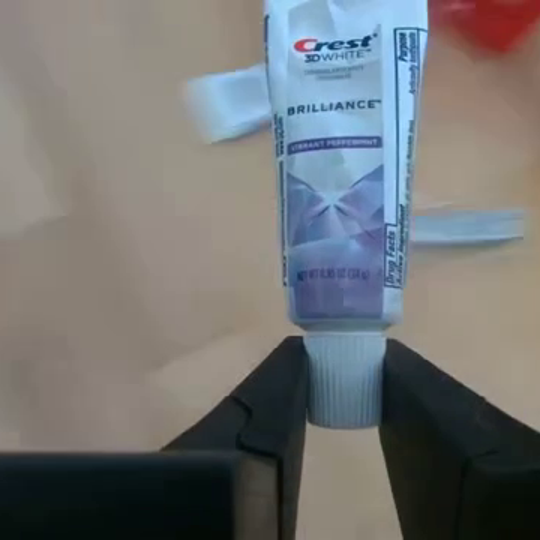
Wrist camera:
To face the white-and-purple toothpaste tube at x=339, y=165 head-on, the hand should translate 4 millimeters to the left and 43 millimeters up.
